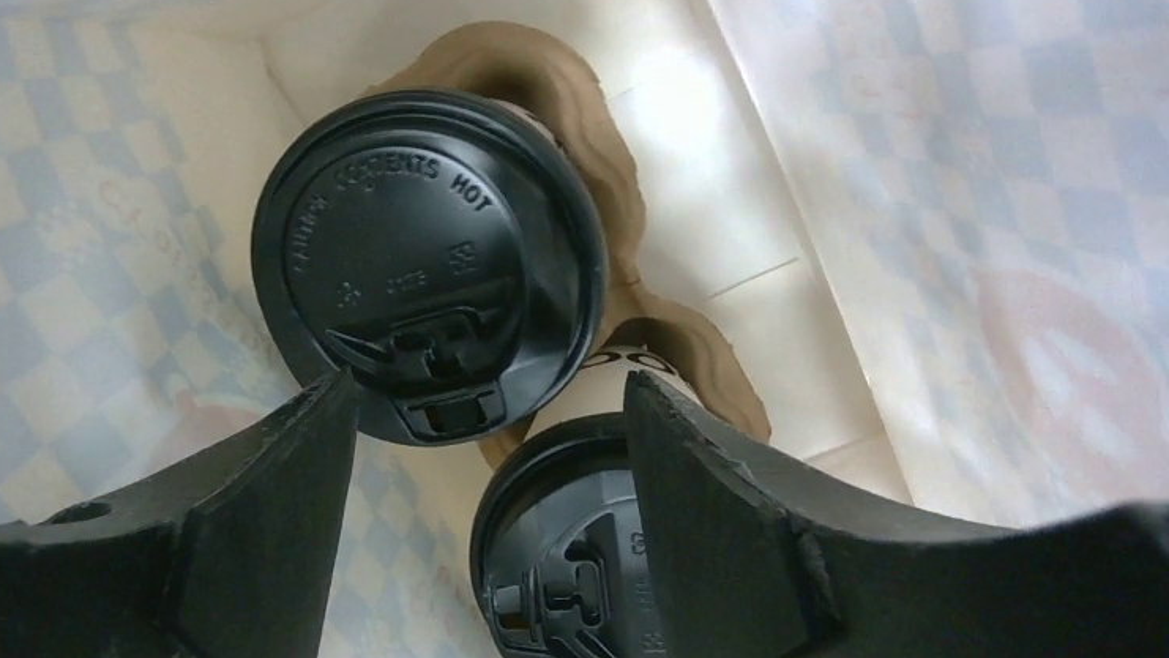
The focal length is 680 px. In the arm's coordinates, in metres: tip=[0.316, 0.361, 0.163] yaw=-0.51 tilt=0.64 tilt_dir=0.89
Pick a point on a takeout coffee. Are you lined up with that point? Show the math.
Takeout coffee: pixel (423, 267)
Spot straight below the gripper: (483, 366)
Error right in the picture ≈ -0.014 m
Error up in the picture ≈ 0.024 m
Picture right, in the arm's axes = (cos(yaw), sin(yaw)) = (cos(-0.51), sin(-0.51)) = (0.873, -0.488)
Picture up, in the arm's axes = (-sin(yaw), cos(yaw)) = (0.488, 0.873)
Move = error right × picture right + error up × picture up = -0.014 × (0.873, -0.488) + 0.024 × (0.488, 0.873) = (-0.001, 0.028) m
New position = tip + move = (0.316, 0.361) + (-0.001, 0.028) = (0.315, 0.389) m
Length of the move = √((-0.001)² + 0.028²) = 0.028 m
Lined up (within 0.02 m)? 0.028 ≥ 0.02, so no
